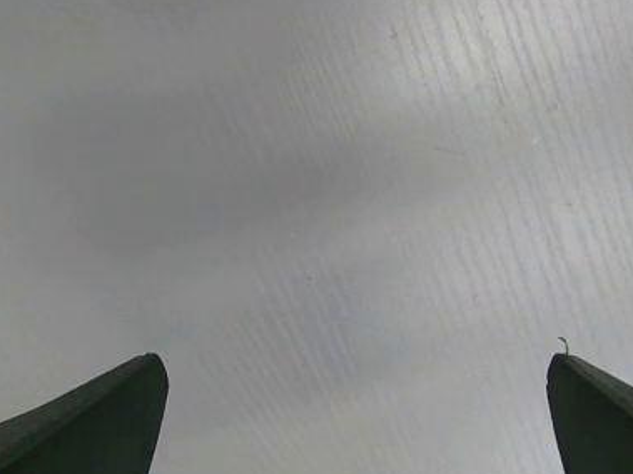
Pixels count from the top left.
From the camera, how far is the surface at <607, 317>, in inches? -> 9.5 inches
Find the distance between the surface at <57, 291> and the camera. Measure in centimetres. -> 24.7 centimetres
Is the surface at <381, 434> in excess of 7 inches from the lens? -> yes
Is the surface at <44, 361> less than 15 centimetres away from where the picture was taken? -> no
